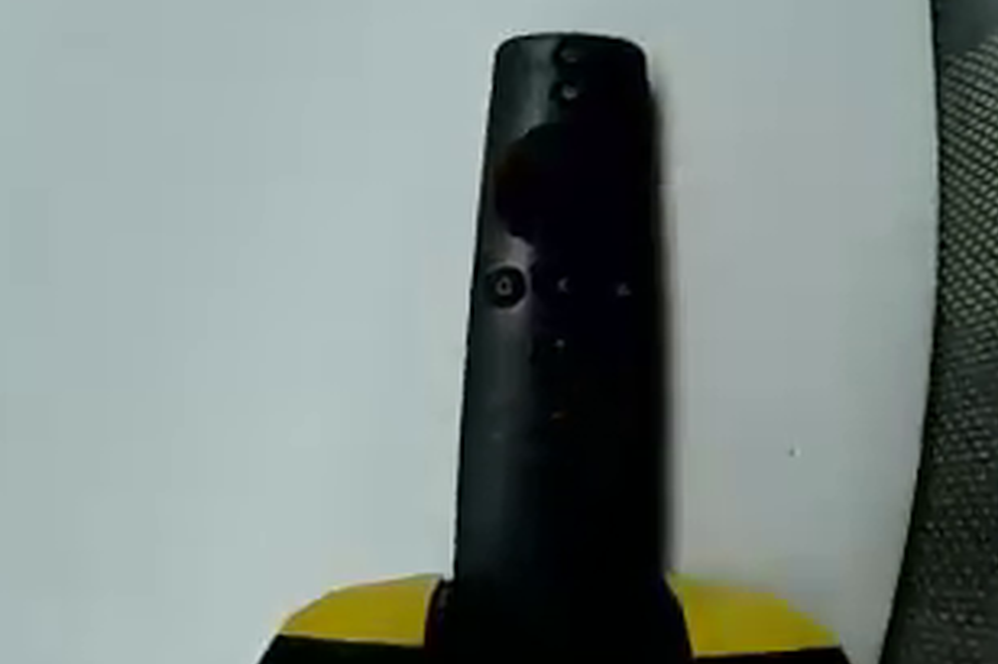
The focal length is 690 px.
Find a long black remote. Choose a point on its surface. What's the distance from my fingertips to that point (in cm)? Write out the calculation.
Where the fingertips would meet: at (550, 503), depth ≈ 12.4 cm
Long black remote: at (552, 613), depth ≈ 10.3 cm
Forward = object depth - fingertip depth = 10.3 - 12.4 = -2.1 cm
Right of the fingertips ≈ 0.1 cm
Down from the fingertips ≈ 1.2 cm
Total distance = √(forward² + right² + down²) = √((-2.1)² + 0.1² + 1.2²) = 2.4 cm
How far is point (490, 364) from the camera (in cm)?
12.5
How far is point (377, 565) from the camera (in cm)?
12.8
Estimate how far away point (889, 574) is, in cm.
12.0
